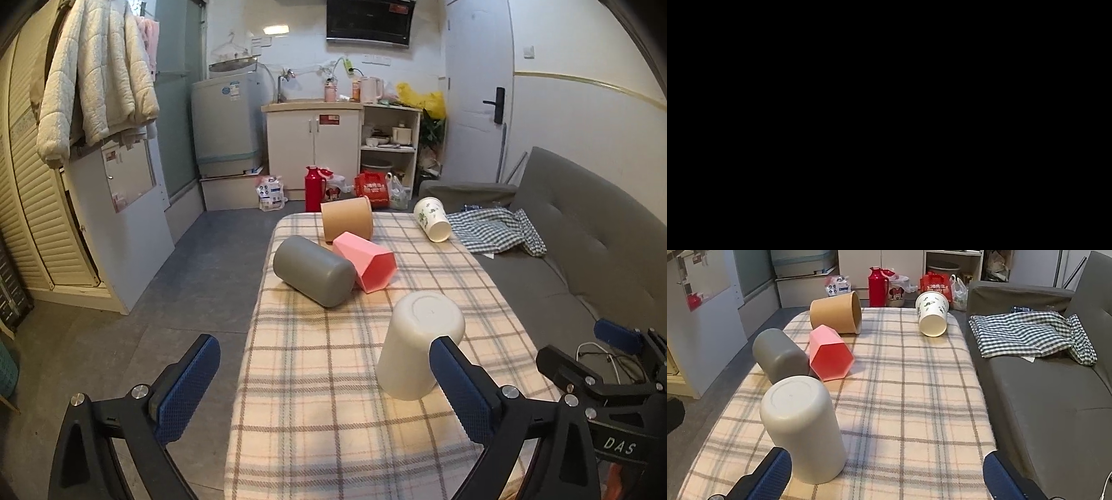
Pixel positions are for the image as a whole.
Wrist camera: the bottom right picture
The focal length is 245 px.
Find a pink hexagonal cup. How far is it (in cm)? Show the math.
Location: (829, 354)
Endpoints: (809, 366), (844, 342)
Apparent span = sqrt((844 - 809)**2 + (366 - 342)**2) = 42 px
Actual span ~ 6.3 cm
Distance from the camera = focal length * actual span / apparent span = 245 * 6.3 / 42 = 36.8 cm
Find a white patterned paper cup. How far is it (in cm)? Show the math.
Location: (932, 313)
Endpoints: (917, 314), (948, 314)
Apparent span = 948 - 917 = 31 px
Actual span ~ 6.1 cm
Distance from the camera = focal length * actual span / apparent span = 245 * 6.1 / 31 = 48.2 cm
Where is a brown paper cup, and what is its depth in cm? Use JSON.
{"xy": [836, 313], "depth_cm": 43.8}
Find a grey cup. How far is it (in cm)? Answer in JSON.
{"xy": [779, 354], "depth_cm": 32.4}
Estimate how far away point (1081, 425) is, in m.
0.52
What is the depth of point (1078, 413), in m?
0.56
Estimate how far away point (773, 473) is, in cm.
8.7
